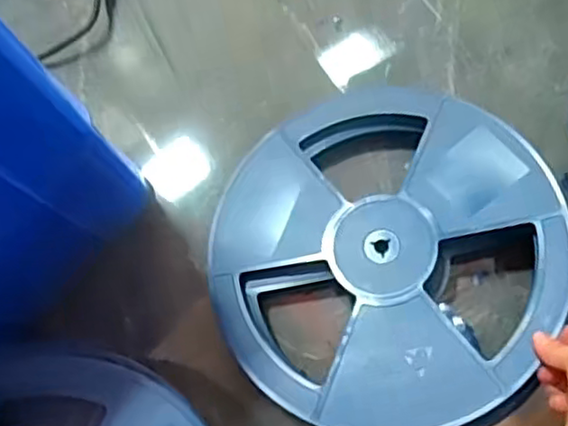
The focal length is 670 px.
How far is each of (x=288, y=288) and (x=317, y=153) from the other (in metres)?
0.134

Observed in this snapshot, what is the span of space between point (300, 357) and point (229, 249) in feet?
0.412

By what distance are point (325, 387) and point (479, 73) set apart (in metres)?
0.358

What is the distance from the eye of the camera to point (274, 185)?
64.7cm

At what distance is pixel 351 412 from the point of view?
56.5cm

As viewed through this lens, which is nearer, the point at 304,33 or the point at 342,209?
the point at 342,209

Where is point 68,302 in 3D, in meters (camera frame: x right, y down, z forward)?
(-0.198, 0.082, 0.627)

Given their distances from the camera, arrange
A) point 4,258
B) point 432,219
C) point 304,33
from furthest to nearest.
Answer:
point 304,33 > point 432,219 > point 4,258

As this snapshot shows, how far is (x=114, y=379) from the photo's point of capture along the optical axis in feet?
1.745

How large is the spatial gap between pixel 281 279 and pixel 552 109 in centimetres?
32.4

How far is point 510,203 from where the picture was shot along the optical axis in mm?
591

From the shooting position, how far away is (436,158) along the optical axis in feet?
2.034

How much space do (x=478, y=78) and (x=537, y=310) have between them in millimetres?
259

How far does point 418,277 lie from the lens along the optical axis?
1.939 feet

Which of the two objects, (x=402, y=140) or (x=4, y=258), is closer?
(x=4, y=258)

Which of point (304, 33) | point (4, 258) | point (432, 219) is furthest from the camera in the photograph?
point (304, 33)

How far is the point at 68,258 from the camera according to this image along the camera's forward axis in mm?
607

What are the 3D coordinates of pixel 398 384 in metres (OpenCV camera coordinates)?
(0.095, 0.143, 0.563)

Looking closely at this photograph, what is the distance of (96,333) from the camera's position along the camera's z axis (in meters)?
0.641

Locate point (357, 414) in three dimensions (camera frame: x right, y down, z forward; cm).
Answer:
(6.1, 16.8, 56.3)

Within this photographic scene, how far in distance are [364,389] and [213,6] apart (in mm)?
443

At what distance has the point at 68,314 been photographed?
627 millimetres

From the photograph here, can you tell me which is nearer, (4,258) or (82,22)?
(4,258)
